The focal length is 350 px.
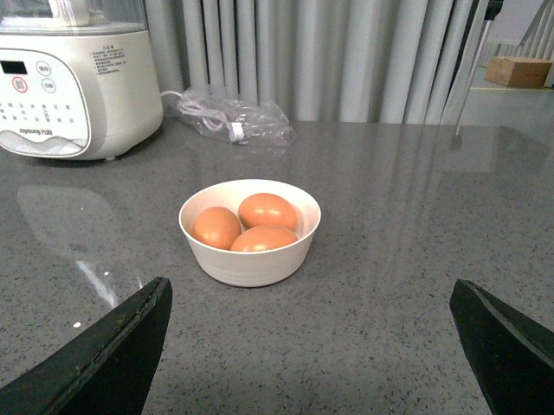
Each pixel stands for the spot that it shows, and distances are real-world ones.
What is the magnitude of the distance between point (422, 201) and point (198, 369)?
318 mm

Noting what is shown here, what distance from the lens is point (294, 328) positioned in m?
0.245

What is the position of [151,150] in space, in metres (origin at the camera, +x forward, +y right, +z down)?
(0.556, -0.203, -0.099)

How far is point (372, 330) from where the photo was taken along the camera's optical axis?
243 millimetres

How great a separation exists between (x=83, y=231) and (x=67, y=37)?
9.17 inches

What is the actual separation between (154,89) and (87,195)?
8.51 inches

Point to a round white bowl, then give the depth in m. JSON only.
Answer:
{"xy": [249, 259], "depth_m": 0.249}

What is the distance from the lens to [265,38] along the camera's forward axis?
2.025 feet

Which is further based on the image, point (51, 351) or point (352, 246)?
point (352, 246)

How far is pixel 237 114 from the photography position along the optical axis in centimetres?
59.0

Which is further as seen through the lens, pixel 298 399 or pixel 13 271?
pixel 13 271

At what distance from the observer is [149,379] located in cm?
8.8

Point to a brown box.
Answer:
(518, 70)

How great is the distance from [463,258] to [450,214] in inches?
3.31

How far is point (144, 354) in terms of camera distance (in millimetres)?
84

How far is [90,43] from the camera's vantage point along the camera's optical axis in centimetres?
41.2

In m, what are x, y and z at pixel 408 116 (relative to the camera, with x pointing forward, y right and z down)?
(0.703, 0.267, -0.196)

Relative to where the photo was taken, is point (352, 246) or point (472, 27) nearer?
point (352, 246)

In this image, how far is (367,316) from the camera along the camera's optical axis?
255 mm
